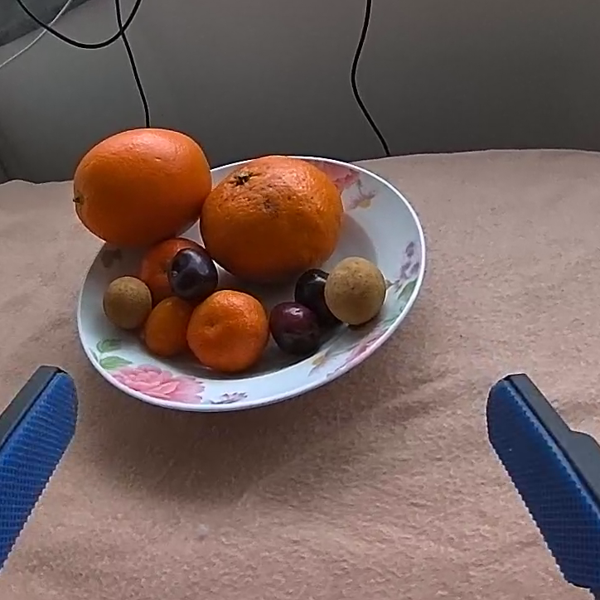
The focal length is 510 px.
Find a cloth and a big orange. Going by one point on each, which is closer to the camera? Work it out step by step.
Cloth: at (323, 585), depth ≈ 15.0 cm
Big orange: at (139, 185), depth ≈ 24.5 cm
Compare the depths: 15.0 < 24.5
Closer: cloth
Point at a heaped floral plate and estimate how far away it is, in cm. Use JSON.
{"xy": [383, 229], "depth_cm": 26.2}
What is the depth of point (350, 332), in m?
0.218
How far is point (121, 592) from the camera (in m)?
0.155
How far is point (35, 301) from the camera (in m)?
0.307
